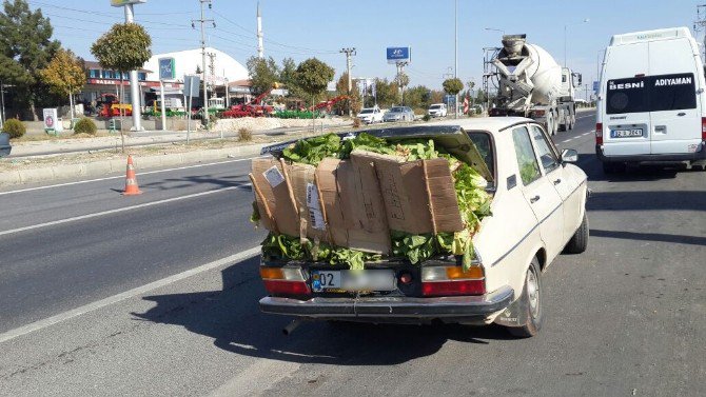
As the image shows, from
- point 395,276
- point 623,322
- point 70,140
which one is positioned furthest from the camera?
point 70,140

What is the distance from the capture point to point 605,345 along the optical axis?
4.92 m

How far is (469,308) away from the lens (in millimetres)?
4324

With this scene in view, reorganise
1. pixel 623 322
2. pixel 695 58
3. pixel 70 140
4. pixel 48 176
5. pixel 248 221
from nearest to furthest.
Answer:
pixel 623 322 < pixel 248 221 < pixel 695 58 < pixel 48 176 < pixel 70 140

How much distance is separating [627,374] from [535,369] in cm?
56

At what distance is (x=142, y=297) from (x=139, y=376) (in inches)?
81.6

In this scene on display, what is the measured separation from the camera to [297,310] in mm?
4746

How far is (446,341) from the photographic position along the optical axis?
5188 millimetres

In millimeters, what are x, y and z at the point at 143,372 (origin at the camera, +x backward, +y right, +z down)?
(-4836, -1436, 1193)

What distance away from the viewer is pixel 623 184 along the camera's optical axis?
45.0 ft

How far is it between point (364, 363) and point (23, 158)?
2292cm

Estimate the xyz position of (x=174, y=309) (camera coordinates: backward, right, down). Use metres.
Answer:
(-6.32, -1.60, 0.99)

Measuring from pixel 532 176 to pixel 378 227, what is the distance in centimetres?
179

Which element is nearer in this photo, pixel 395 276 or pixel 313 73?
pixel 395 276

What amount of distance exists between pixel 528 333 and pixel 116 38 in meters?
22.2

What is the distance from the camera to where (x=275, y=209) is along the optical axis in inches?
191

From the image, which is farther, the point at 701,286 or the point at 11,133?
the point at 11,133

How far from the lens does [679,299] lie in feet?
19.6

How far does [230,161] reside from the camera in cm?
2430

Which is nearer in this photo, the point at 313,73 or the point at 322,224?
the point at 322,224

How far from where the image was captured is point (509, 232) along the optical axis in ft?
15.5

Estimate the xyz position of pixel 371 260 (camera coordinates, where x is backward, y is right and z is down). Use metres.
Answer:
(-4.61, 0.12, 0.41)

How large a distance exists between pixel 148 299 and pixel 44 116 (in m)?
39.8
